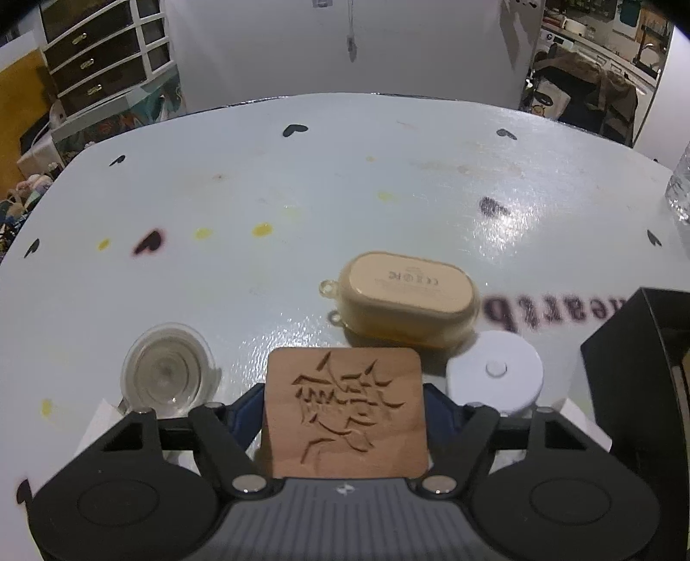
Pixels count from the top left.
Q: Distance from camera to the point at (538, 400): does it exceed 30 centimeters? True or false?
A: false
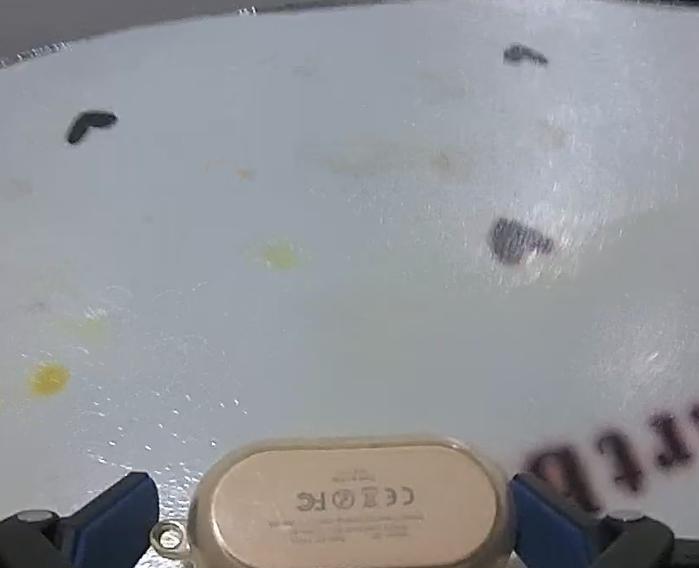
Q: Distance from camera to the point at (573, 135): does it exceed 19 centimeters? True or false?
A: true
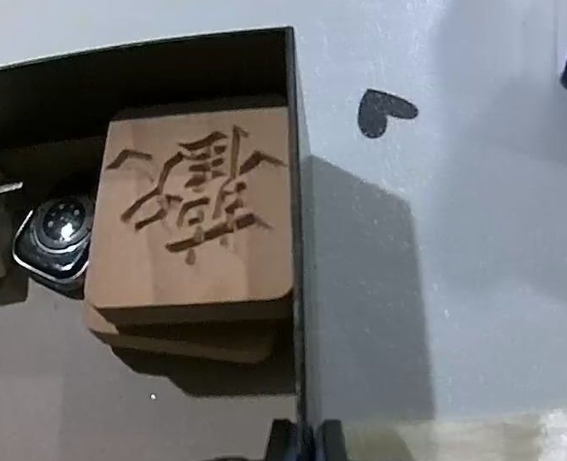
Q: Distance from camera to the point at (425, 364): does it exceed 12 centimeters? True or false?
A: true
